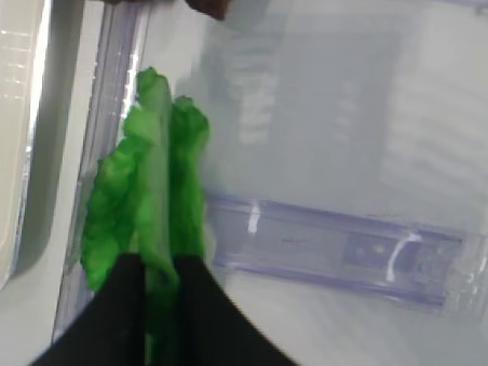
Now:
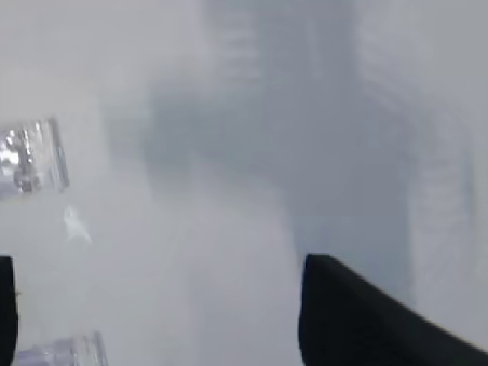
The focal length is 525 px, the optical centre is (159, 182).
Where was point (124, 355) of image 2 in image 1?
out of view
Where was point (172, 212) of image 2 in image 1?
out of view
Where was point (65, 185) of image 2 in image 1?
out of view
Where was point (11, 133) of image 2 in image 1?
out of view
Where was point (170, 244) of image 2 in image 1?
out of view
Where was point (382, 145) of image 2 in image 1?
out of view
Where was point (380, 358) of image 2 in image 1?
on the gripper
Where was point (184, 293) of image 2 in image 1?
out of view
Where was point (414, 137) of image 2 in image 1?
out of view
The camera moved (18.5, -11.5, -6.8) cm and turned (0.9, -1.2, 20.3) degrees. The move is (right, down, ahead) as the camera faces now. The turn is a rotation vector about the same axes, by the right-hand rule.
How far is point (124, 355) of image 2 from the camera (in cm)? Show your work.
In image 1: out of view, so can't triangulate
Depth by eye ≈ 29.9 cm
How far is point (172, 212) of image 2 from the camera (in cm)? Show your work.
In image 1: out of view, so can't triangulate
Depth by eye ≈ 28.0 cm
